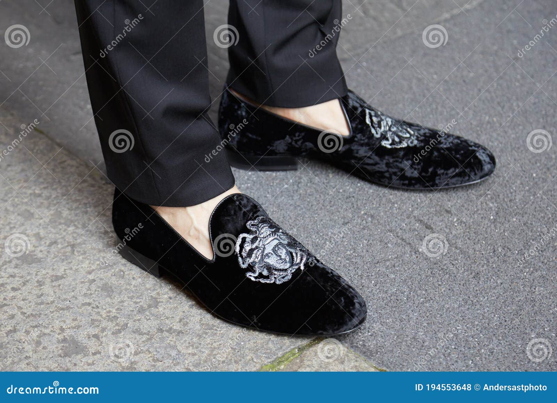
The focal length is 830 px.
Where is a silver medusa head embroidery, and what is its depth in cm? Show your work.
Position in the image: (269, 252)
Edge pixels: (241, 233), (302, 270)
Size in the image = √((302 - 241)² + (270 - 233)²) = 71 px
Physical size ≈ 6.4 cm
Depth = focal length × physical size / size in the image = 830 × 6.4 / 71 = 74.8 cm
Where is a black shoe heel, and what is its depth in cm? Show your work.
Position in the image: (261, 161)
Edge pixels: (228, 159), (297, 165)
Size in the image = √((297 - 228)² + (165 - 159)²) = 69 px
Physical size ≈ 7.8 cm
Depth = focal length × physical size / size in the image = 830 × 7.8 / 69 = 93.8 cm
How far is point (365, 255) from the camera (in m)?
0.82
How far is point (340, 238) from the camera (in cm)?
84.3
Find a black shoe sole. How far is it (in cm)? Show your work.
Position in the image: (161, 272)
Edge pixels: (118, 250), (348, 333)
Size in the image = √((348 - 118)² + (333 - 250)²) = 245 px
Physical size ≈ 23.5 cm
Depth = focal length × physical size / size in the image = 830 × 23.5 / 245 = 79.6 cm
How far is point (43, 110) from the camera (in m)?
1.00
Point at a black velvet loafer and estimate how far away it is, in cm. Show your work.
Position in the image: (357, 149)
Edge pixels: (219, 125), (493, 165)
Size in the image = √((493 - 219)² + (165 - 125)²) = 277 px
Physical size ≈ 29.9 cm
Depth = focal length × physical size / size in the image = 830 × 29.9 / 277 = 89.6 cm
